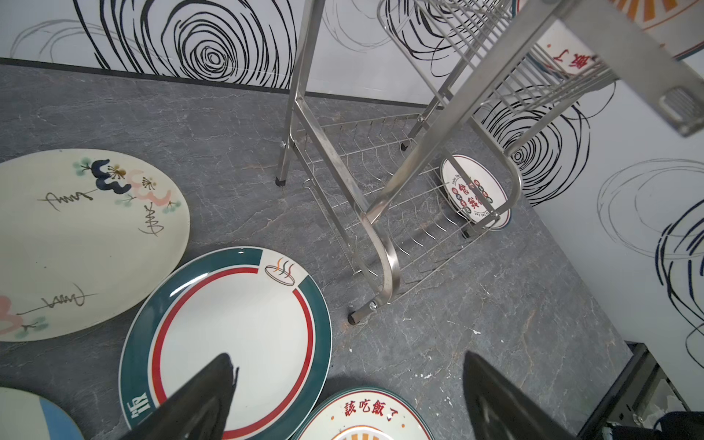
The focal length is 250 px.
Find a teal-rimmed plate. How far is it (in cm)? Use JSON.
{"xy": [235, 320], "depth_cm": 28.7}
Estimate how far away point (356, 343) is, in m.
0.33
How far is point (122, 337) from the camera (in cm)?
24.6
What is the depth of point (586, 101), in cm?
60.1
